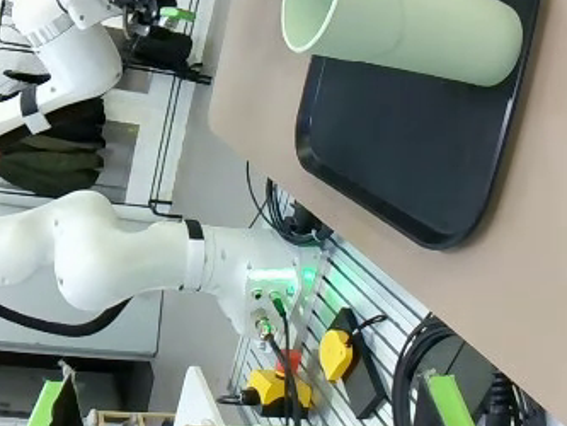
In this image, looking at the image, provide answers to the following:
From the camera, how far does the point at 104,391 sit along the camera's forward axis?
495.7 centimetres

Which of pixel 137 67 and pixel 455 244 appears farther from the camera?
pixel 137 67

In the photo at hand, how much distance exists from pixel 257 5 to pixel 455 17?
603mm

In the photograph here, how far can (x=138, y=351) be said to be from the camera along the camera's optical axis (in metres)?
4.766

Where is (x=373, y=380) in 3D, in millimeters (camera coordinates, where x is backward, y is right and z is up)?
(-782, 119, -217)

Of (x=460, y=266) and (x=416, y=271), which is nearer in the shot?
(x=460, y=266)

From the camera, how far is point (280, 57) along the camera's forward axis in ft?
2.754

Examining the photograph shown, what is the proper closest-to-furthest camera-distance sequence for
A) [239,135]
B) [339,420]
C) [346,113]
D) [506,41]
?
[506,41]
[346,113]
[339,420]
[239,135]

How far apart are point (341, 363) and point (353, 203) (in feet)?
0.953

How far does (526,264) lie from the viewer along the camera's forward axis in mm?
401

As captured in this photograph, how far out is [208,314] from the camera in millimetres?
3693

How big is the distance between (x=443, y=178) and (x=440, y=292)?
9.2cm

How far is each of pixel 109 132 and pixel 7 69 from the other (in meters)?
0.847

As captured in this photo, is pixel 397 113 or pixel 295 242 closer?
pixel 397 113

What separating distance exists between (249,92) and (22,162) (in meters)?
3.310

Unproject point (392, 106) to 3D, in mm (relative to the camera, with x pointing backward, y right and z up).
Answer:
(-575, 104, 100)

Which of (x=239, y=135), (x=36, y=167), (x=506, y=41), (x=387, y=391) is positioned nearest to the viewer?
(x=506, y=41)

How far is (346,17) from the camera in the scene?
0.357m

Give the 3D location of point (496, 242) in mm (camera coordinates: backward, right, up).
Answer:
(-432, 155, -21)

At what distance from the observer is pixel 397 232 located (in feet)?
1.782

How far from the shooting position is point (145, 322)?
470.4 cm

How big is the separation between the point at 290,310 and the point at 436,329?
0.340m

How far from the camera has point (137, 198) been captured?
4.347 metres
